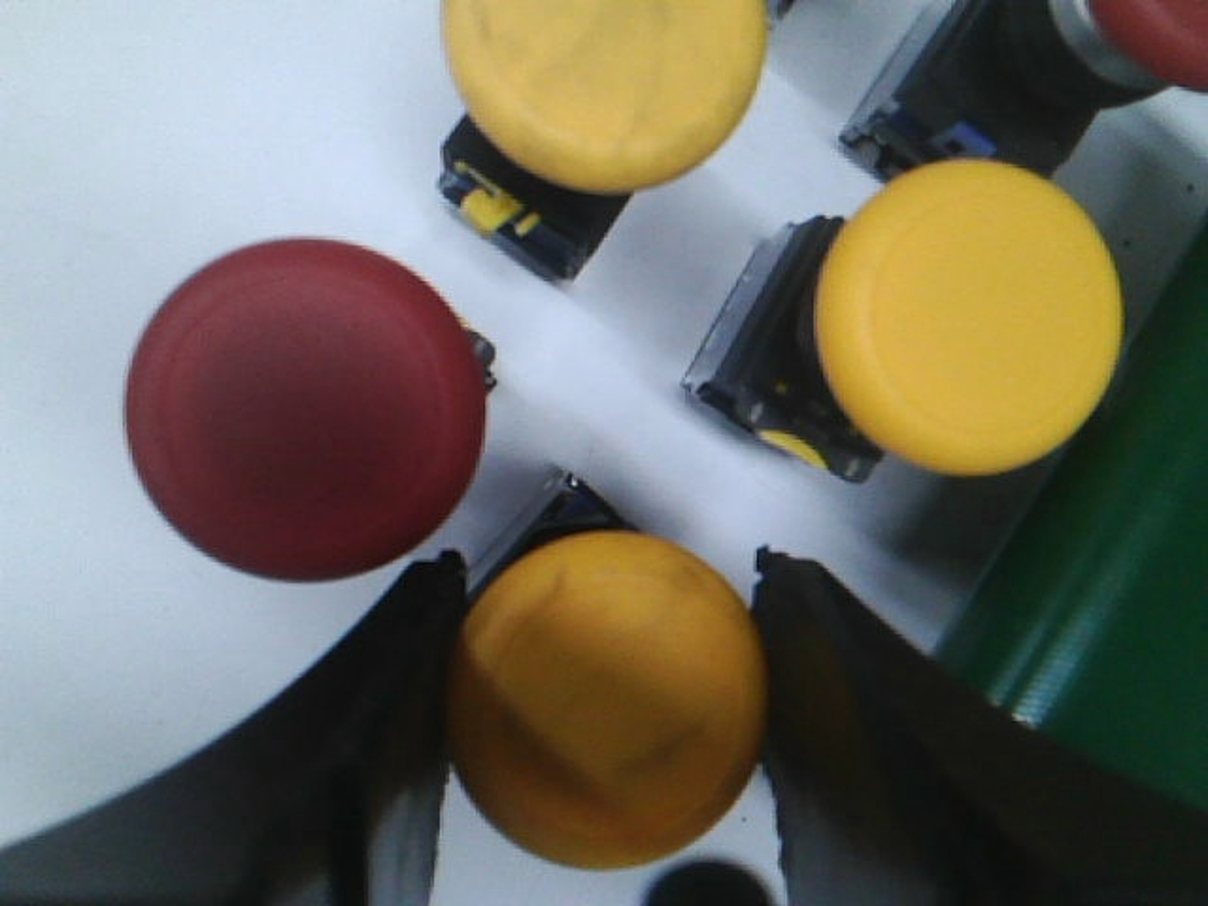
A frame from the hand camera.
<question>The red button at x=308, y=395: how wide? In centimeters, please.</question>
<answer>3.8 cm</answer>
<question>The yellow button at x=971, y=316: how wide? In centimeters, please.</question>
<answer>3.8 cm</answer>
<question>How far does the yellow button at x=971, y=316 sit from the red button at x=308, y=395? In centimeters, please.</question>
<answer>7.7 cm</answer>
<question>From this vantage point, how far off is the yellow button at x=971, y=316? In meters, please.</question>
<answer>0.111 m</answer>
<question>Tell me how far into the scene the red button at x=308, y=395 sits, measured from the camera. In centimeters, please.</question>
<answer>10.1 cm</answer>
